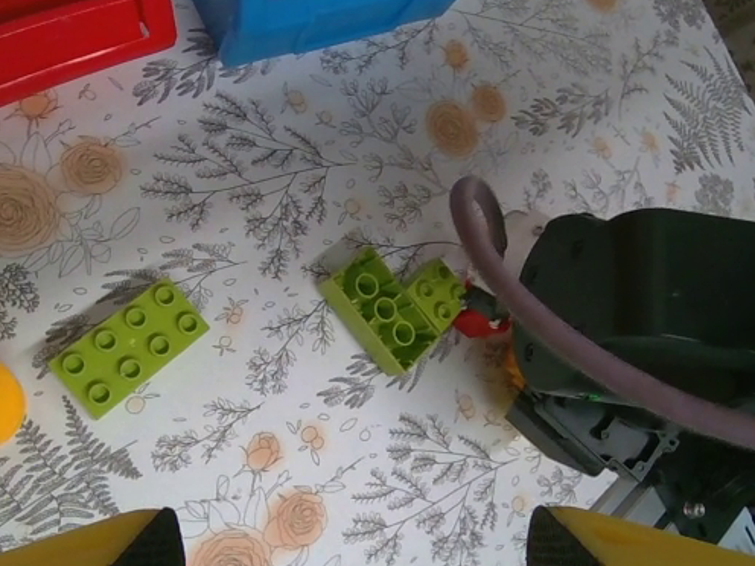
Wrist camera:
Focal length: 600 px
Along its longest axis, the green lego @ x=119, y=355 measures 6.3 cm.
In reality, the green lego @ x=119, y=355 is 3.1 cm wide.
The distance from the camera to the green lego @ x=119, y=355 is 25.5 cm.
